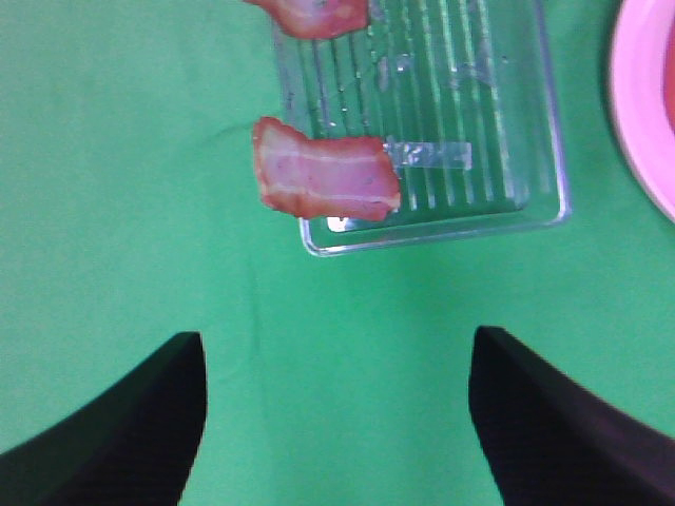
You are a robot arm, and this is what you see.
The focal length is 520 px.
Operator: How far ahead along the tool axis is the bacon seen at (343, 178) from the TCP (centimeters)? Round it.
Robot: Approximately 19 centimeters.
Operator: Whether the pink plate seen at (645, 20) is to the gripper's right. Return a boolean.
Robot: True
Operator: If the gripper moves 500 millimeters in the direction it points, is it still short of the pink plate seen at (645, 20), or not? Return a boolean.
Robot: False
